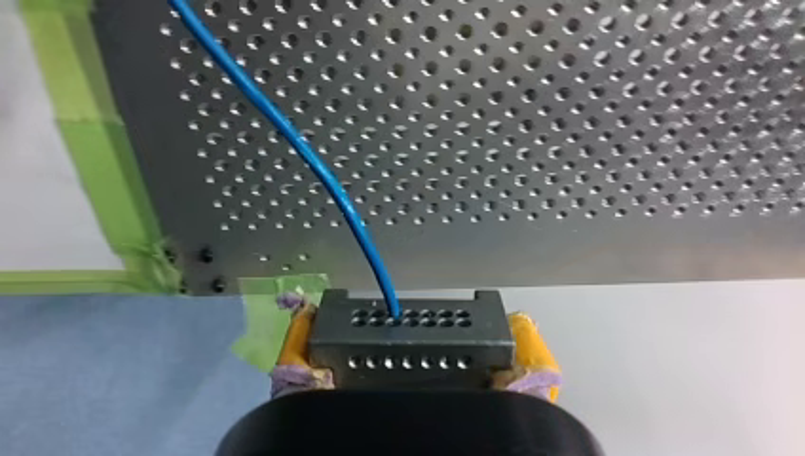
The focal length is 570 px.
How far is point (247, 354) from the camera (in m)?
0.43
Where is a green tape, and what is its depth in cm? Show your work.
Pixel: (259, 346)
Endpoints: (236, 352), (290, 276)
Span in pixels = √((290 - 236)² + (352 - 276)²) = 93 px
Real span ≈ 7.0 cm
Distance = focal length × real span / span in pixels = 570 × 7.0 / 93 = 42.9 cm
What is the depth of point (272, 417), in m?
0.09
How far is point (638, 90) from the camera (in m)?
0.35
